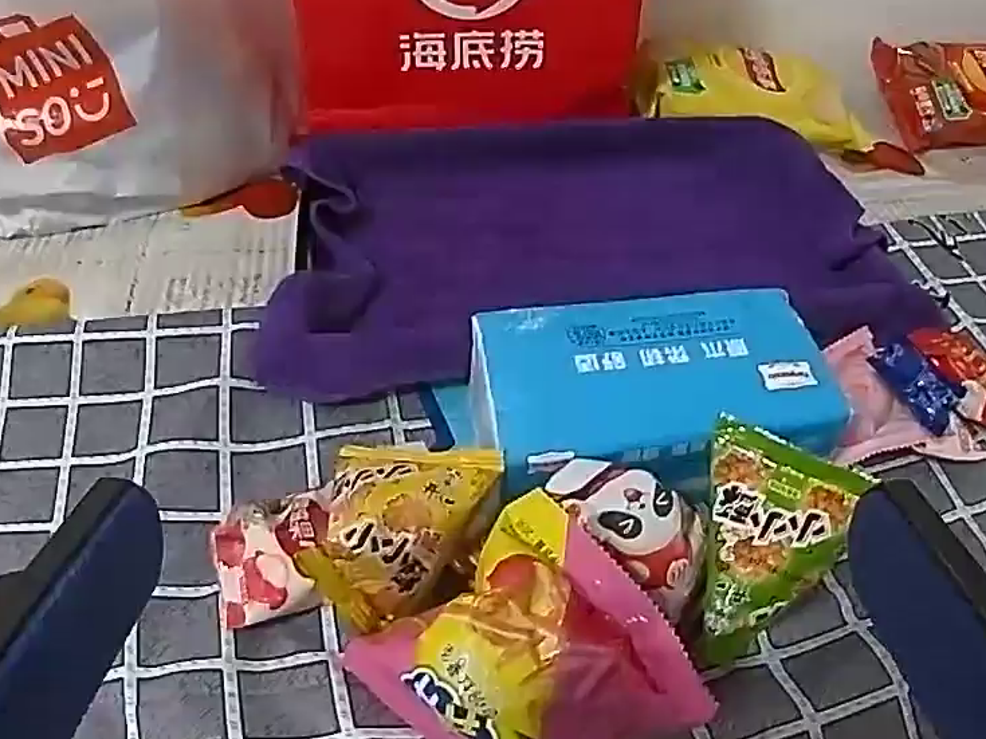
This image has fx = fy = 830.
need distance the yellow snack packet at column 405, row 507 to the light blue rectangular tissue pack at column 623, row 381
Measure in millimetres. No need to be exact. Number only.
107
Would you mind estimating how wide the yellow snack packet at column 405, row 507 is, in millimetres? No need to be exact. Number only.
50
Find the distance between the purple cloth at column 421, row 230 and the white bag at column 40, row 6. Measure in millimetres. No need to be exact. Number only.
271
